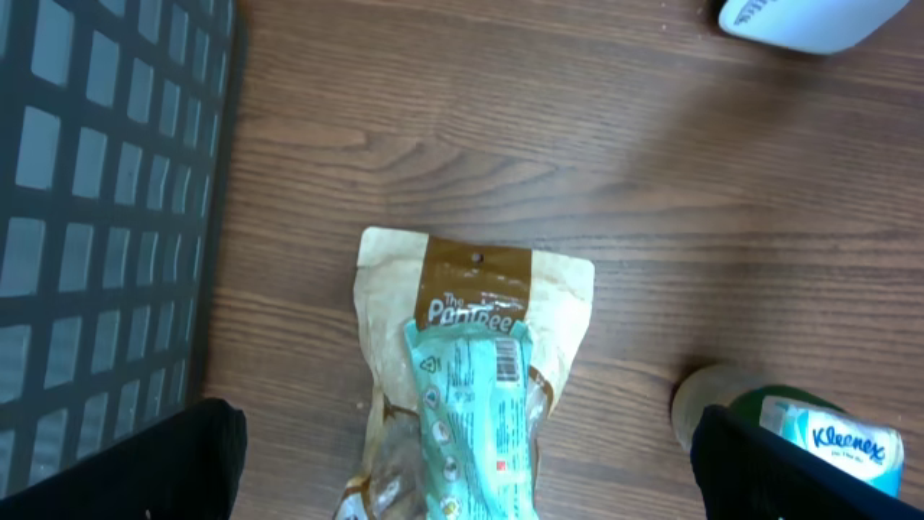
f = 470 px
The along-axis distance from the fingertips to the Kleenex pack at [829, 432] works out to 79 millimetres.
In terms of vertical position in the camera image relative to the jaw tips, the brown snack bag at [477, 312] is further up.
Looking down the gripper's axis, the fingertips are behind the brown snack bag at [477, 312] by 172 millimetres.
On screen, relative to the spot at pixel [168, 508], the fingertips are higher.
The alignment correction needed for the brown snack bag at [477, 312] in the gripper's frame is 9 millimetres to the right and 82 millimetres down.
